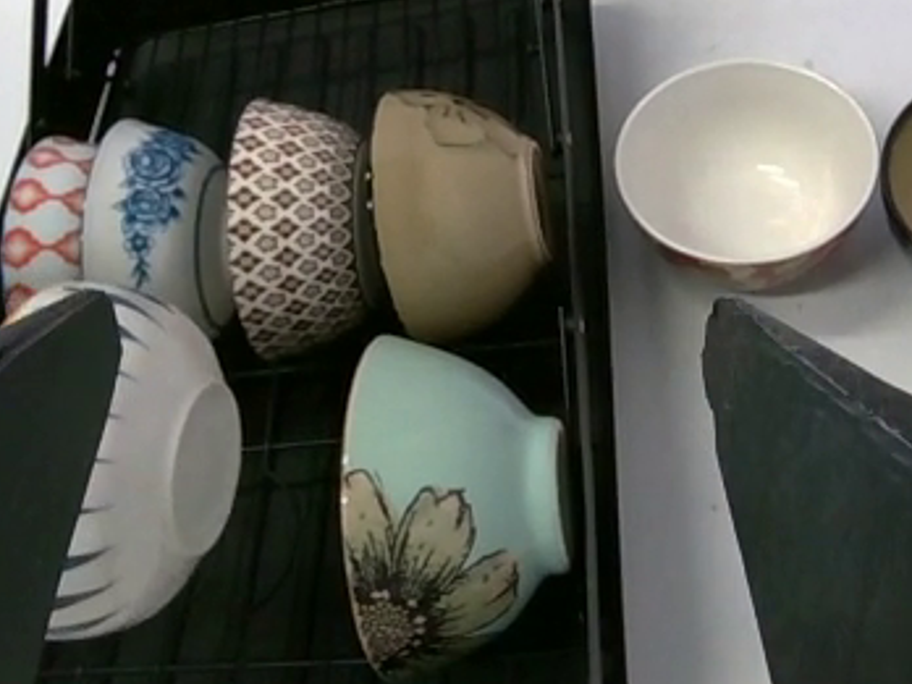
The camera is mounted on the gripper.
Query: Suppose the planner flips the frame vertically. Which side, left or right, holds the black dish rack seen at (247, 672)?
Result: left
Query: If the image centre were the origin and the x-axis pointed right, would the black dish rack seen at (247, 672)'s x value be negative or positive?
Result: negative
